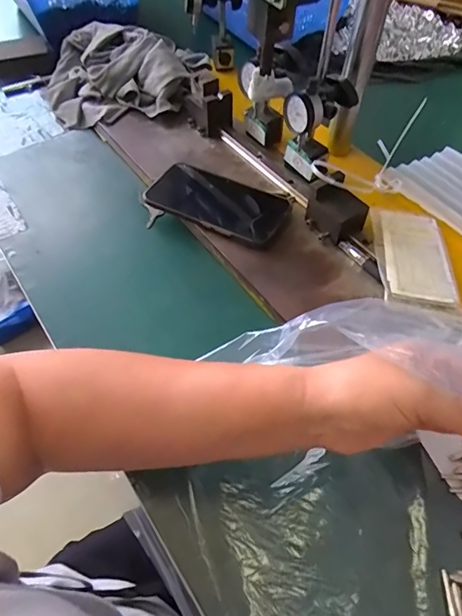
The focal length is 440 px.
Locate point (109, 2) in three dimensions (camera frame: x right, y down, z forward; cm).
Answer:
(-19.8, -50.0, 72.3)

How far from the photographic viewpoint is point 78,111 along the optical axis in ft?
2.091

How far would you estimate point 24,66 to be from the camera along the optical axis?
0.785 meters

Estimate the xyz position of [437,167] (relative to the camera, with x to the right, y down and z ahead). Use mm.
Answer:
(267, -182, 572)

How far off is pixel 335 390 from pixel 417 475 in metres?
0.137

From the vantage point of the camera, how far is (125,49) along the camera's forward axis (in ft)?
2.050

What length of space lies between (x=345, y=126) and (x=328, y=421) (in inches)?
15.75

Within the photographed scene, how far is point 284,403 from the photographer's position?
278mm

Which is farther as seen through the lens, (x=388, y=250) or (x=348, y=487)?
(x=388, y=250)

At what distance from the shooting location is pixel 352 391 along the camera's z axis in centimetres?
27.2

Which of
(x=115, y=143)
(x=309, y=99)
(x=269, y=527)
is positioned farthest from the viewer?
(x=115, y=143)

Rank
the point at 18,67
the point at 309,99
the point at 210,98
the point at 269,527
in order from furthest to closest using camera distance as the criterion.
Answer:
the point at 18,67
the point at 210,98
the point at 309,99
the point at 269,527

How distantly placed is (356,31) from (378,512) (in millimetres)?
460

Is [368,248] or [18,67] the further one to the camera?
[18,67]

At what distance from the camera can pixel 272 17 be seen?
376 mm

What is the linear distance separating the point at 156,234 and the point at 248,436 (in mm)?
326

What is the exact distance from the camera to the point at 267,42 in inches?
15.88

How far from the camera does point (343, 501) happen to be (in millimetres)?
319

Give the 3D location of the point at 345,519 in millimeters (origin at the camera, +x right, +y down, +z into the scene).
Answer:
(80, 148, 309)

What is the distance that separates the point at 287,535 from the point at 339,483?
0.174 feet

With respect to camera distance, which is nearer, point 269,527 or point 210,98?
point 269,527

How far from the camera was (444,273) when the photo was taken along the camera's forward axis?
42.9 cm

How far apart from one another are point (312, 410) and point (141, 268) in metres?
0.338
